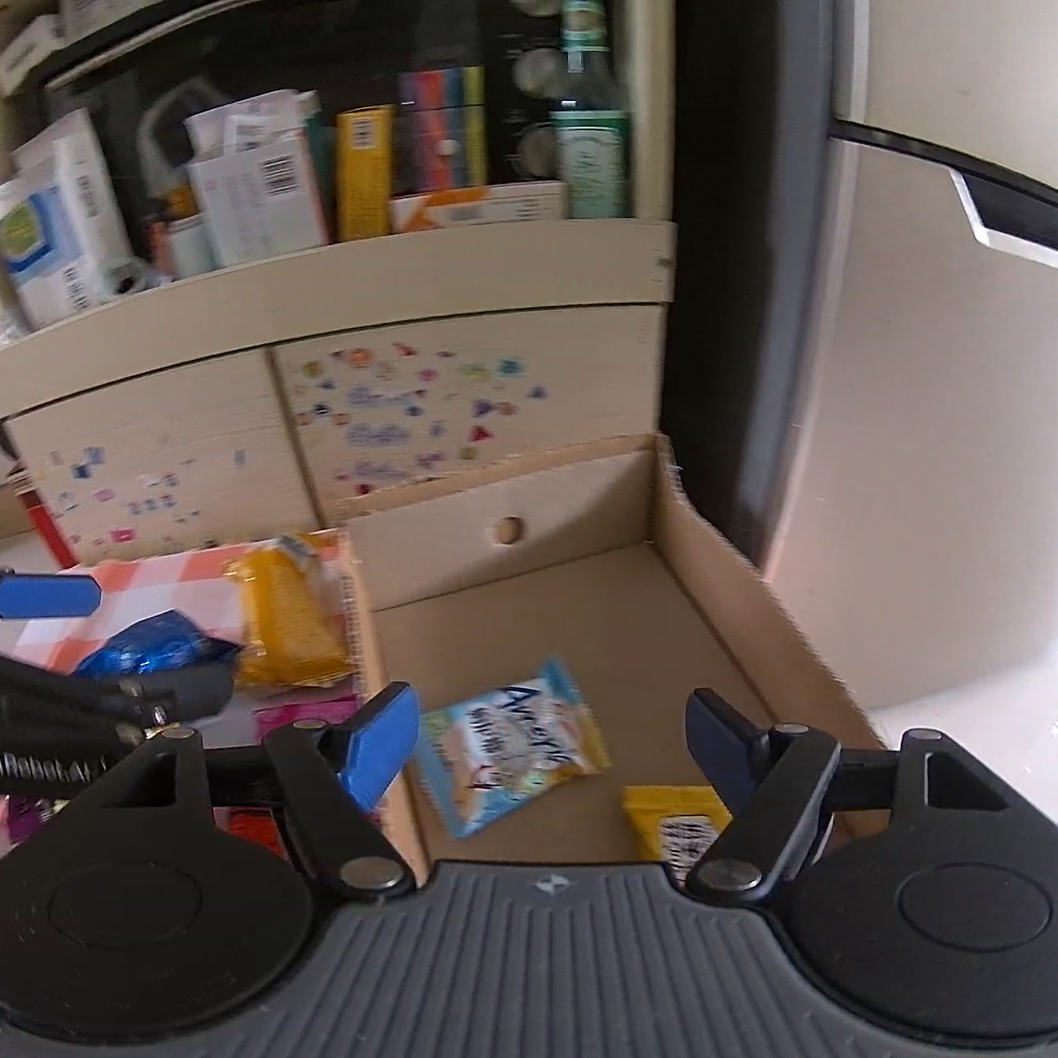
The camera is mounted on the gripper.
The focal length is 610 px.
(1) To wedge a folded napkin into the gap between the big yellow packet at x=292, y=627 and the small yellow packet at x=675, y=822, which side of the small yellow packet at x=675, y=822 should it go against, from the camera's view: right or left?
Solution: Left.
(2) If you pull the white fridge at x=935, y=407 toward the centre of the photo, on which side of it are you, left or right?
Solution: Left.
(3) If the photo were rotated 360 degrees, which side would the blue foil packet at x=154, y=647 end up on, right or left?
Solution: Left.
